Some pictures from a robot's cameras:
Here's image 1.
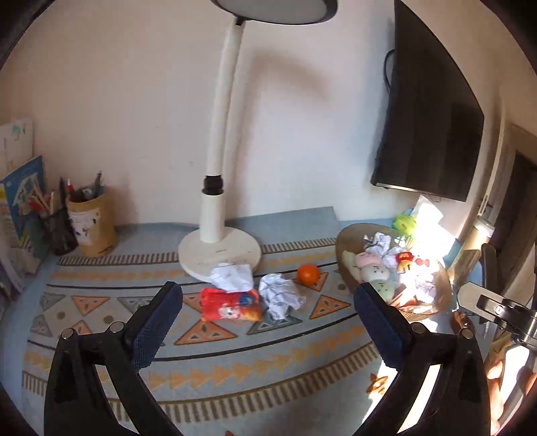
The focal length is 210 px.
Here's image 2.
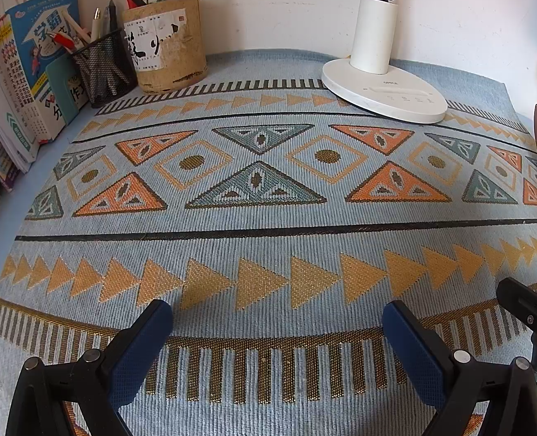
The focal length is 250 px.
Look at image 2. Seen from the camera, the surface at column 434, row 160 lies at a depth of 180 millimetres.
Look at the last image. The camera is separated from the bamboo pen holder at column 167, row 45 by 219 millimetres.
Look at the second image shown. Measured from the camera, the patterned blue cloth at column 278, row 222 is 144 millimetres away.
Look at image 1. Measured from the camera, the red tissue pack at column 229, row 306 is 267 millimetres away.
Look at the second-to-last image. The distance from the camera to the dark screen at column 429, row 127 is 403 millimetres.
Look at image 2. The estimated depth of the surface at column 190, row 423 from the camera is 79 millimetres.
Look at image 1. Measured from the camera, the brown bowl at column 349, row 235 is 402 millimetres away.
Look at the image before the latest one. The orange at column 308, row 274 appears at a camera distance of 344 millimetres.
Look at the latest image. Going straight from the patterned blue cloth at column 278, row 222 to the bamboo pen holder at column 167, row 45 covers 243 millimetres.
